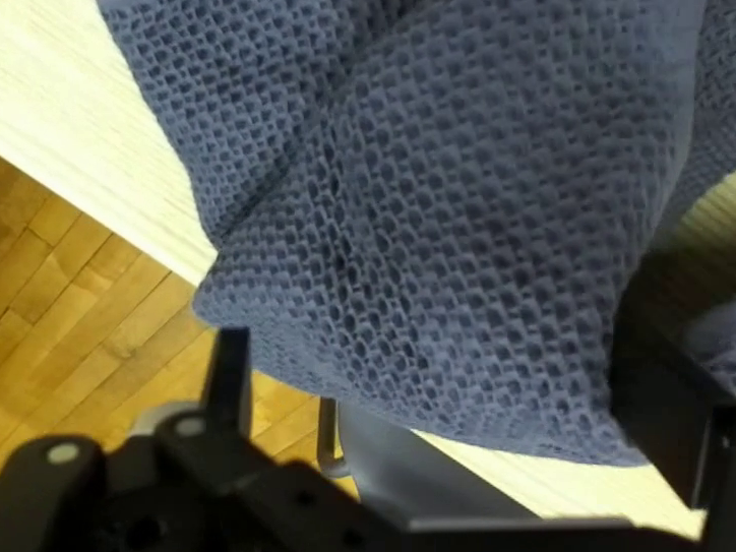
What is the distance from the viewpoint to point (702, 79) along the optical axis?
206 millimetres

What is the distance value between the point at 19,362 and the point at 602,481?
4.569 feet

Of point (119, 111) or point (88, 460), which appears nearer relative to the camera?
point (88, 460)

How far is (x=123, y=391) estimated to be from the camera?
57.06 inches

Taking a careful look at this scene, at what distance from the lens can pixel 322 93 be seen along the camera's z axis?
210mm

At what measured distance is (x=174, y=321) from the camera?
131.0 cm

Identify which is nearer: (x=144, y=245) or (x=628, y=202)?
(x=628, y=202)

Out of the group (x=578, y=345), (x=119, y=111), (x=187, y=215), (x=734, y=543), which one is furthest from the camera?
(x=187, y=215)

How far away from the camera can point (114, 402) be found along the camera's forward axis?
1472mm

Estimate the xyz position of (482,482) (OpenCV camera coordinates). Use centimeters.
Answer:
(4.8, 8.9, 32.7)

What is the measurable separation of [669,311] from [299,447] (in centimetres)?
125.9

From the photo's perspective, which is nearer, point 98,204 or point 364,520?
point 364,520

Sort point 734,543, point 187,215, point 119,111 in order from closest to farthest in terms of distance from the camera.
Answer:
point 734,543, point 119,111, point 187,215

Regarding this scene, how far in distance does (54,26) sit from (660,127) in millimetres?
186

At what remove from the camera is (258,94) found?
0.214 m

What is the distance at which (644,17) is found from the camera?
6.45 inches

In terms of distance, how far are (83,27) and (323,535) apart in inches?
8.09

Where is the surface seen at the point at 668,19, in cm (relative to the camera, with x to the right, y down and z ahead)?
(6.4, -5.5, 16.6)

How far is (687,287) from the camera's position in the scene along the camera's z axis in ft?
0.855

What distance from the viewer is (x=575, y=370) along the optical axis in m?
0.161

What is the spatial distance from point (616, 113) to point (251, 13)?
102 mm

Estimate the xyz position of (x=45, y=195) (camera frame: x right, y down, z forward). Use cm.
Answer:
(-53.4, -13.3, 118.2)
